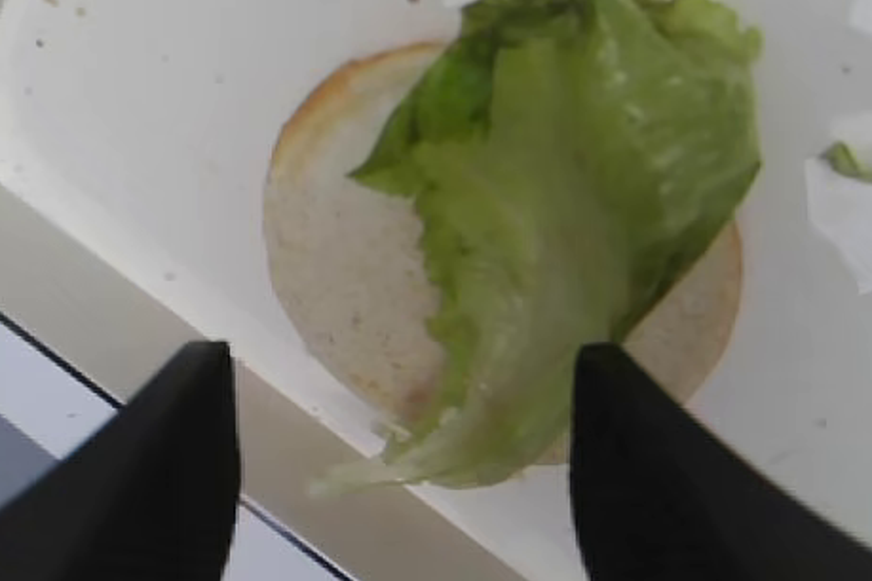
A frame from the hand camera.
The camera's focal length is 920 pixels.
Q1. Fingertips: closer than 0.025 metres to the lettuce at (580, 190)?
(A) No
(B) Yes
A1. (A) No

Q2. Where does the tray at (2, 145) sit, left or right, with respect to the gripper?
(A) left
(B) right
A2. (A) left

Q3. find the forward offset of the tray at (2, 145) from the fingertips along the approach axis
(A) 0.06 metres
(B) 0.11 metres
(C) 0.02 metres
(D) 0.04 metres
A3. (B) 0.11 metres

